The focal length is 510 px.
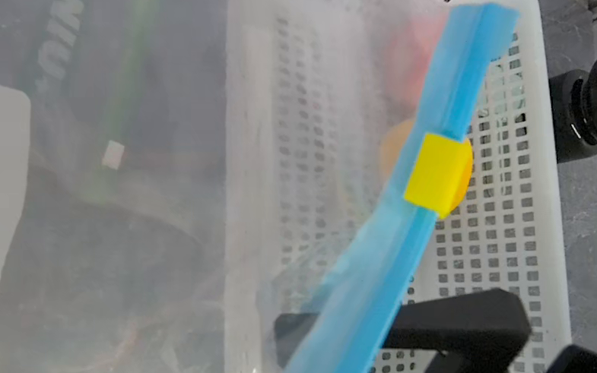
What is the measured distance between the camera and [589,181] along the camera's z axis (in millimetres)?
651

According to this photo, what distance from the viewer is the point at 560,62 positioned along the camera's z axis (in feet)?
2.16

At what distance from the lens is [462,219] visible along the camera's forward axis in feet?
1.40

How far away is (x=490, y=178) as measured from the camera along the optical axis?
1.375ft

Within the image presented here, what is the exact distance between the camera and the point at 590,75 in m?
0.54

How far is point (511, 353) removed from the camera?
0.14 metres

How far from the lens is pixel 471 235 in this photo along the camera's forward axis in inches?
16.69

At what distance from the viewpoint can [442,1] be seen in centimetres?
41.9

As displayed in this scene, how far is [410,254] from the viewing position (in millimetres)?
90
